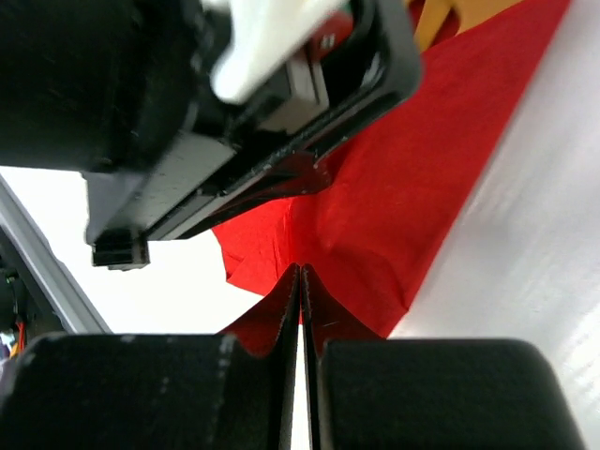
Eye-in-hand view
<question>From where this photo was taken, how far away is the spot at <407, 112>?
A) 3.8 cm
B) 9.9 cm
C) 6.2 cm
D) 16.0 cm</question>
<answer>D</answer>
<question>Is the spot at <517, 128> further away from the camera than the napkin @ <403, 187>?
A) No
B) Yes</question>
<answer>A</answer>
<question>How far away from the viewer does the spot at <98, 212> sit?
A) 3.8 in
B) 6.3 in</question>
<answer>A</answer>
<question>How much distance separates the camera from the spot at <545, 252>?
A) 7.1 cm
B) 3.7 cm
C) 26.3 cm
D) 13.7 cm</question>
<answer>D</answer>
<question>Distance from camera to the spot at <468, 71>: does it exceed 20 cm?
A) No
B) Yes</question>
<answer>A</answer>
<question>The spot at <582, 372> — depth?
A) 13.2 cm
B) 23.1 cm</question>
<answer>A</answer>
